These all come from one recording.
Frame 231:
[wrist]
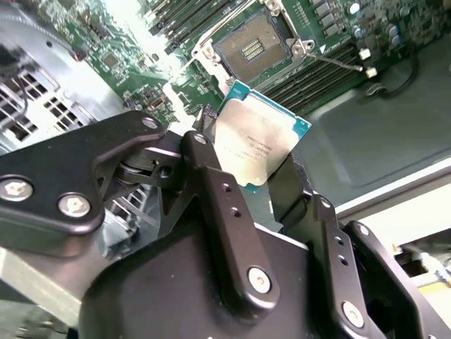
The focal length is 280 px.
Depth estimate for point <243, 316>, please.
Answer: 0.059 m
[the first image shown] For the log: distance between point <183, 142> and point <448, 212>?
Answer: 0.193 m
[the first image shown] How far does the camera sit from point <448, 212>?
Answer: 0.190 m
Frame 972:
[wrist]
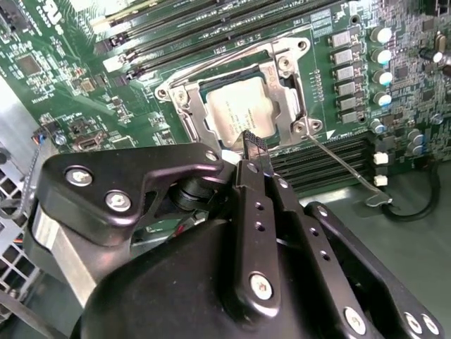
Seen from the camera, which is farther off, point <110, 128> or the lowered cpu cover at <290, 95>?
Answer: Point <110, 128>
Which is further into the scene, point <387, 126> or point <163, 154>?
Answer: Point <387, 126>
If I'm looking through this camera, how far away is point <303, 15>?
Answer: 0.158 m
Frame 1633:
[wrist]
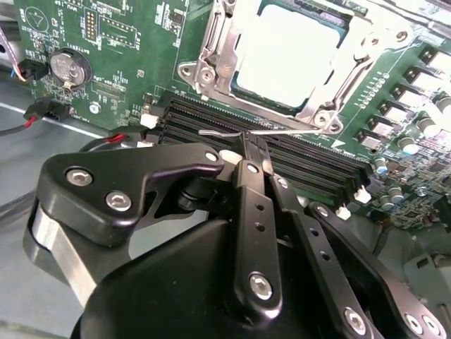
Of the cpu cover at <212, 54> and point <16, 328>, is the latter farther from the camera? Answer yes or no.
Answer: No
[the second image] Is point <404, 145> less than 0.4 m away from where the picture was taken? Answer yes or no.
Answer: Yes
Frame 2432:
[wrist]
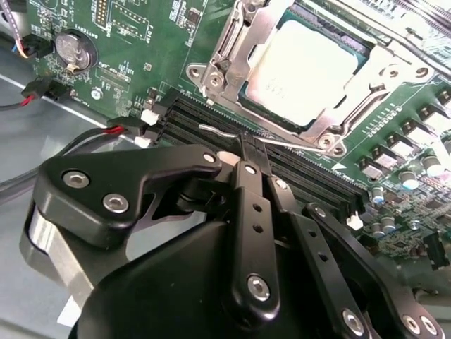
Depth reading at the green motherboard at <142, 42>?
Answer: 0.147 m
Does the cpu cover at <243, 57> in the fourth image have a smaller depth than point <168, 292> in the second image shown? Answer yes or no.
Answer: No
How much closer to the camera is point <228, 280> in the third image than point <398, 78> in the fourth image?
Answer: 0.058 m
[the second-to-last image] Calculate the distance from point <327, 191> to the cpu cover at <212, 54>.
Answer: 0.124 m
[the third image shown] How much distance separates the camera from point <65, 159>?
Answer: 0.076 m
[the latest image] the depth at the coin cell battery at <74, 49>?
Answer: 0.152 m
